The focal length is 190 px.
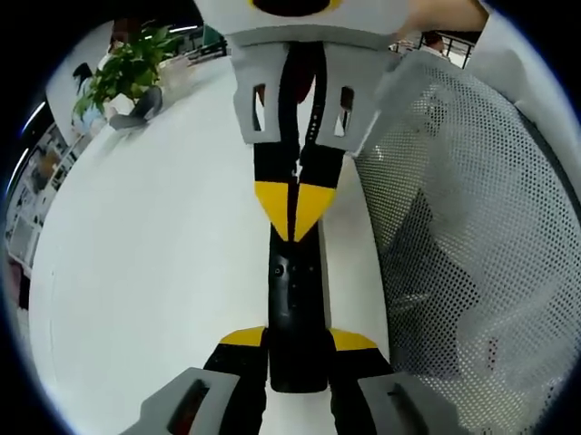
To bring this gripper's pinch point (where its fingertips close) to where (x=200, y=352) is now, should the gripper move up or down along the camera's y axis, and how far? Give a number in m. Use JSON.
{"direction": "down", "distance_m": 0.050}

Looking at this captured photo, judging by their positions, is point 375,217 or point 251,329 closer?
point 251,329

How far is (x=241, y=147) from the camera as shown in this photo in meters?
0.228

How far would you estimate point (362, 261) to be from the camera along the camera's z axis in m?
0.158

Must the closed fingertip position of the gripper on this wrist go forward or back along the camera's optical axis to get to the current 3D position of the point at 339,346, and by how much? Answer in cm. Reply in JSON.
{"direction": "back", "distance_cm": 3.9}

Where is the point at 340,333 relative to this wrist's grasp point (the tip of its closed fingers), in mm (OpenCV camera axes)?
(25, 7, -27)

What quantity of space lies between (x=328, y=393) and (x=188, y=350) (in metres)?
0.119

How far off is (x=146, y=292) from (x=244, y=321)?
11.2cm

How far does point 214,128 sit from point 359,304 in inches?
12.48

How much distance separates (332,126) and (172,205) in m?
0.196

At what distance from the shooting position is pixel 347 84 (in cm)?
7.4

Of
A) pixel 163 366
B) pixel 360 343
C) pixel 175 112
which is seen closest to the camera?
pixel 360 343

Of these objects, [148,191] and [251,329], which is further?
[148,191]

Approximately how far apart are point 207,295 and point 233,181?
4.89 inches

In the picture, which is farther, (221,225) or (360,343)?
(221,225)

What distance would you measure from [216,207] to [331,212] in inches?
4.61

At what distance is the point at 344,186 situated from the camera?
195 mm

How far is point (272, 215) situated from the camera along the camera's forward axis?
12.7cm

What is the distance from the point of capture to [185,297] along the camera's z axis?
0.468 feet

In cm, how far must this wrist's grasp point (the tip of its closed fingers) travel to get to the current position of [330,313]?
3.3

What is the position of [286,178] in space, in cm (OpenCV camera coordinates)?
(-0.9, -3.3, 11.1)

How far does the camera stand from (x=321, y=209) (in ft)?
0.398

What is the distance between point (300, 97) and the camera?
0.101 metres

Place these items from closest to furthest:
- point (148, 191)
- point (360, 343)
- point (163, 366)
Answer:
1. point (360, 343)
2. point (163, 366)
3. point (148, 191)

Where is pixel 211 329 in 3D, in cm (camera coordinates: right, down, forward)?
(-7.3, 7.9, 13.2)

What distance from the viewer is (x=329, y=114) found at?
8.6 cm

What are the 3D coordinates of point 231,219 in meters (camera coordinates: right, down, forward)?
(-0.068, -0.013, 0.178)
